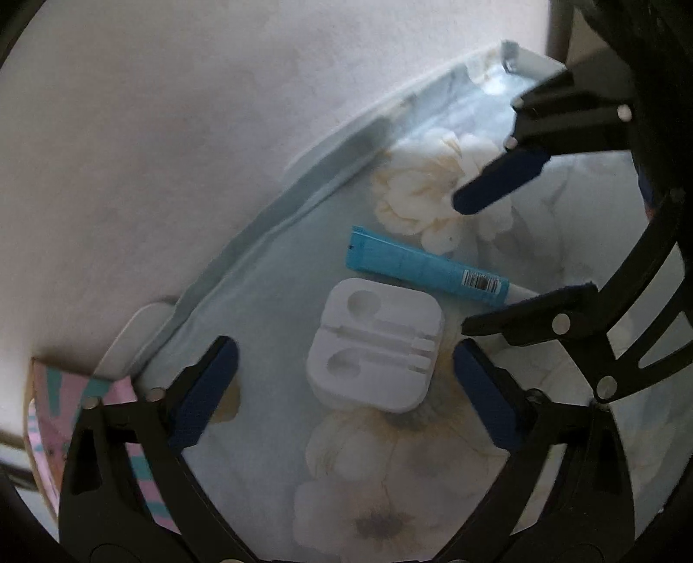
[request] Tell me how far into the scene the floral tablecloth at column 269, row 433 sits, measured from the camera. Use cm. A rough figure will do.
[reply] 19
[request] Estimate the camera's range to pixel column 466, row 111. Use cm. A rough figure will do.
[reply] 28
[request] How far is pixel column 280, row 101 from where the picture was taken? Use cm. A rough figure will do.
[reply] 16
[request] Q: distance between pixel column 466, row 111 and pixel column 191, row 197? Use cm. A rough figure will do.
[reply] 34
